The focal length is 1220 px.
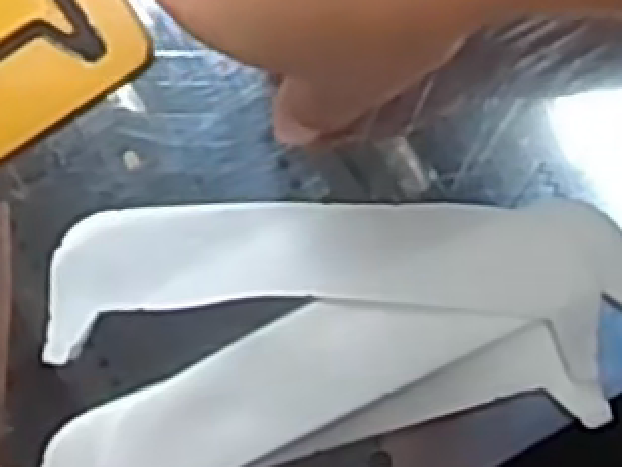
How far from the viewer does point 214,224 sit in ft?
1.394

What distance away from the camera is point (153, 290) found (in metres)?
0.427

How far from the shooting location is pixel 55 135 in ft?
1.427

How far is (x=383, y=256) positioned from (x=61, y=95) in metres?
0.127

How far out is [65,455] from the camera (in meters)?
0.430

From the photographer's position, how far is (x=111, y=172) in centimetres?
43.7

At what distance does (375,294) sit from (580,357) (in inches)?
2.81

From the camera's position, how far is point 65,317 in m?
0.434

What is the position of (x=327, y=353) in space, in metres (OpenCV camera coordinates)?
(0.005, 0.040, 0.405)

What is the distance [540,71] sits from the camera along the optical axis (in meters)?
0.408

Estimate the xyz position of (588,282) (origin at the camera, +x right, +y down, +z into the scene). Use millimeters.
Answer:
(92, 16, 399)

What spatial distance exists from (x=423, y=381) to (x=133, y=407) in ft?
0.332

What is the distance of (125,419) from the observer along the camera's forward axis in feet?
1.389

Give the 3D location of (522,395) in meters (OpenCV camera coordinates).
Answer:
(0.072, 0.055, 0.411)

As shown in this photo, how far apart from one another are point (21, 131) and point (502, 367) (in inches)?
7.37

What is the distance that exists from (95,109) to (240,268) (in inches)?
3.01

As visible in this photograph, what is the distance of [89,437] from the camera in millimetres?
427
